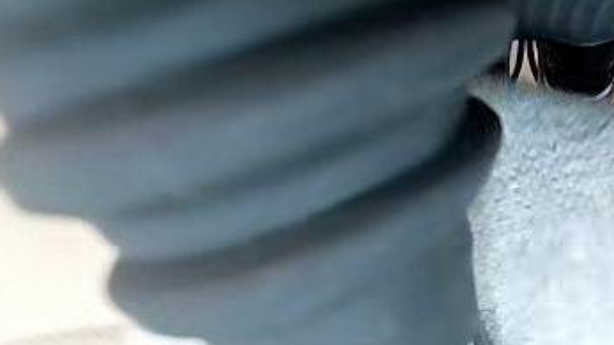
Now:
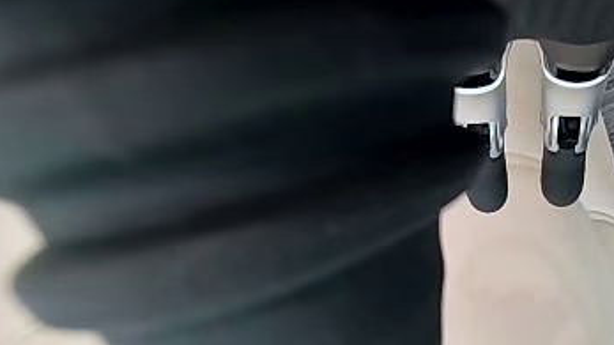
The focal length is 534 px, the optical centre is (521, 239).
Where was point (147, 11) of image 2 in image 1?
on the gripper
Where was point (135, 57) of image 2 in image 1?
on the gripper
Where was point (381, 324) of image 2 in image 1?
on the gripper
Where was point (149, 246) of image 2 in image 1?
on the gripper
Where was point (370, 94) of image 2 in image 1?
on the gripper
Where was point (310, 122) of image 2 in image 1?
on the gripper
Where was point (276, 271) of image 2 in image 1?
on the gripper
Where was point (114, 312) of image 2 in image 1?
on the gripper
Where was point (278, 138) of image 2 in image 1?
on the gripper
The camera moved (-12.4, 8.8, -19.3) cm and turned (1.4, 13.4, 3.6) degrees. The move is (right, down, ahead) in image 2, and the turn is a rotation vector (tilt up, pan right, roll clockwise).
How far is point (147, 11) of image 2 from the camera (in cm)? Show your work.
In image 1: it moves with the camera, so can't triangulate
Depth by eye ≈ 4.3 cm
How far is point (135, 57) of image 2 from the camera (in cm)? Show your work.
In image 1: it moves with the camera, so can't triangulate
Depth by eye ≈ 4.4 cm
